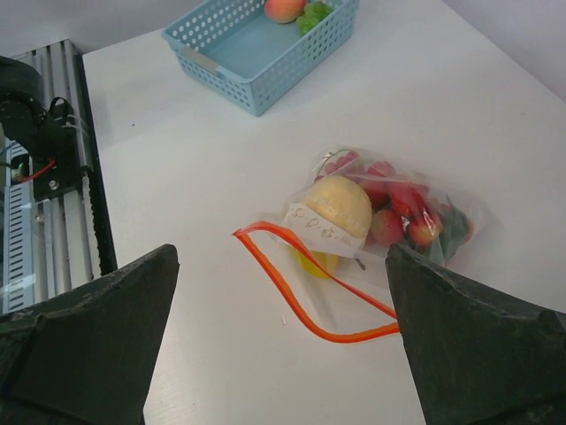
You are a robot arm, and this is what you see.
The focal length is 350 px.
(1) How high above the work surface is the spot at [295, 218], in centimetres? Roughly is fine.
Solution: Its height is 12 cm.
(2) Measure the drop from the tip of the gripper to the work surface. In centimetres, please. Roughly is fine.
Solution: The tips are 28 cm up.
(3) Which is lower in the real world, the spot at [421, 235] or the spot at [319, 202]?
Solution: The spot at [421, 235] is lower.
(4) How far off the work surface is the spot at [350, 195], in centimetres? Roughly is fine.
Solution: It's 11 cm up.
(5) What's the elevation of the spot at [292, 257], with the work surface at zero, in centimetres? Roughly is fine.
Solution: Its height is 0 cm.
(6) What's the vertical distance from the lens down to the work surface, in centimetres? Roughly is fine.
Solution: It's 41 cm up.
